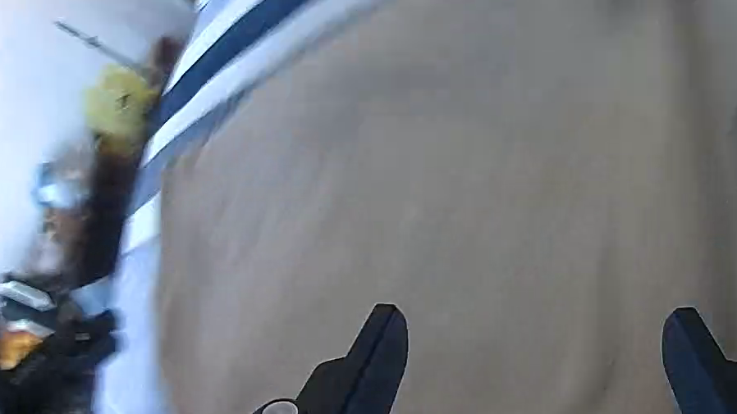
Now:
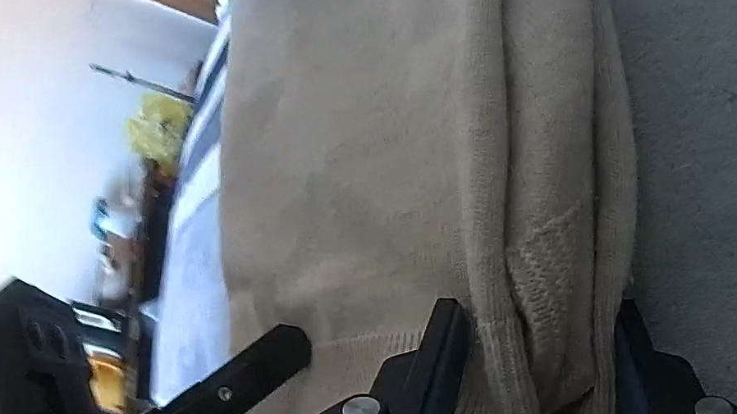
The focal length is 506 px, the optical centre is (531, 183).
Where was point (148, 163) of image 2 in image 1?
[100, 137]
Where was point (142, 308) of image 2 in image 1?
[78, 290]
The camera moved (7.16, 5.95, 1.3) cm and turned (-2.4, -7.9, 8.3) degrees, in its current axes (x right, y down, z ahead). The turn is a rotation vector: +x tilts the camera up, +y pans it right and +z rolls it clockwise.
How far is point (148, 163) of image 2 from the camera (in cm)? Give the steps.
In image 1: (100, 137)
Lens distortion: too large to triangulate
Estimated depth ≈ 139.6 cm
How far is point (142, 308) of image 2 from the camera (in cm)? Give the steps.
In image 1: (78, 290)
Lens distortion: too large to triangulate
Estimated depth ≈ 117.4 cm
